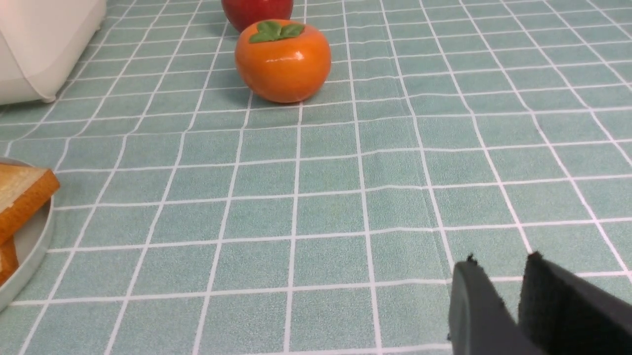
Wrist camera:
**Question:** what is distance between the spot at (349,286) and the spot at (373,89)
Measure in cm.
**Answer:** 22.9 cm

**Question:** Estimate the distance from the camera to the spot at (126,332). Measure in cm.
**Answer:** 25.6 cm

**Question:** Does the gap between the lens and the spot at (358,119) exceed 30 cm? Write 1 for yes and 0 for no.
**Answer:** 1

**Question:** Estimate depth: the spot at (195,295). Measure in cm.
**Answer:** 27.1 cm

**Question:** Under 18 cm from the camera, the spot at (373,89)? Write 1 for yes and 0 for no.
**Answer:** 0

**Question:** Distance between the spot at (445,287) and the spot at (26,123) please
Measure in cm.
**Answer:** 42.0 cm

